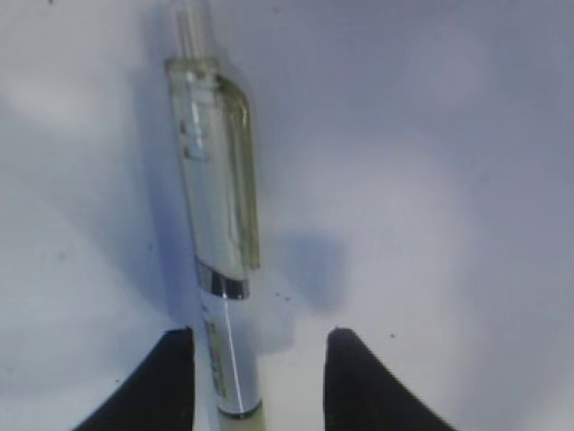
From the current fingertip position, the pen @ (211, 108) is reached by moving 1 centimeter left, 6 centimeters up and 1 centimeter forward.
